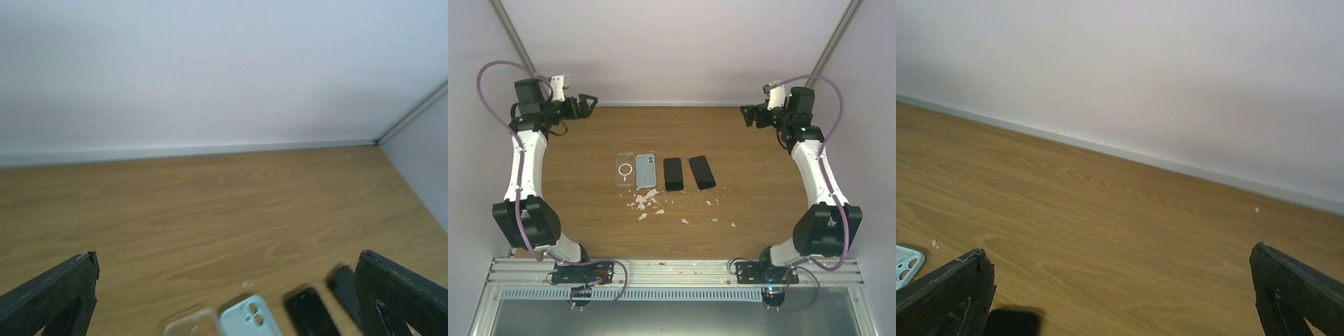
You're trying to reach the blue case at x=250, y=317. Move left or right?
Right!

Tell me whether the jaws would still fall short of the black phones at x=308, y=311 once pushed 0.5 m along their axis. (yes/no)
no

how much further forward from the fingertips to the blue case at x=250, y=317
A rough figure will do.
0.20 m along the approach axis.

